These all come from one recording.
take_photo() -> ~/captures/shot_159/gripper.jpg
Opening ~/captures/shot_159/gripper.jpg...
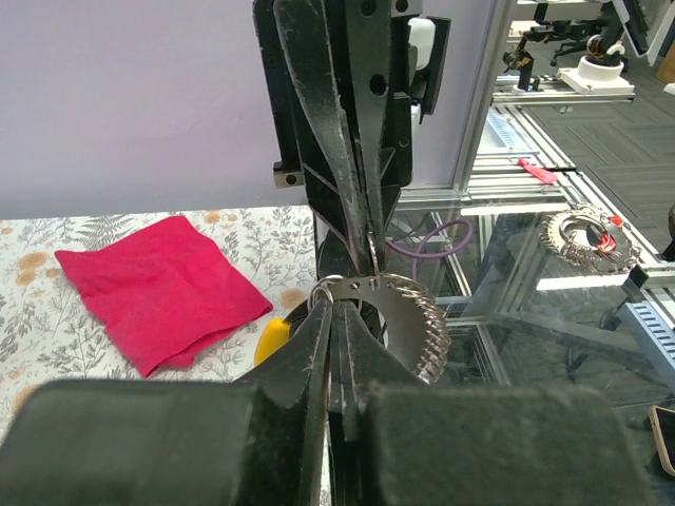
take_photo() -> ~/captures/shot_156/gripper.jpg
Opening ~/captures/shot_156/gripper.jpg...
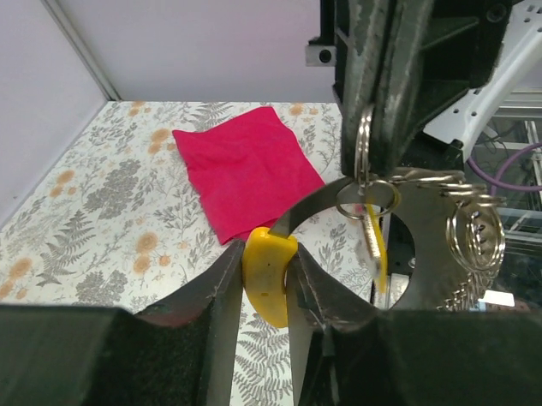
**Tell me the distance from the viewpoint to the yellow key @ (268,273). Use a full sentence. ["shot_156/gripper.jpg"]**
The range from the camera to the yellow key @ (268,273) is 124 mm.

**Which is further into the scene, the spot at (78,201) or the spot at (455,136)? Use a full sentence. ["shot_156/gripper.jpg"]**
Of the spot at (78,201) and the spot at (455,136), the one farther from the camera is the spot at (78,201).

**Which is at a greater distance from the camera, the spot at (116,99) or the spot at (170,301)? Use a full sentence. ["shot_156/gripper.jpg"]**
Of the spot at (116,99) and the spot at (170,301), the more remote from the camera is the spot at (116,99).

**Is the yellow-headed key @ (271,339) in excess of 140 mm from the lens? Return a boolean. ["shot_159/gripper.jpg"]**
True

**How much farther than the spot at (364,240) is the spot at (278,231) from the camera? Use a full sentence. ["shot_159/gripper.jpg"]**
From the camera, the spot at (278,231) is more distant than the spot at (364,240) by 575 mm.

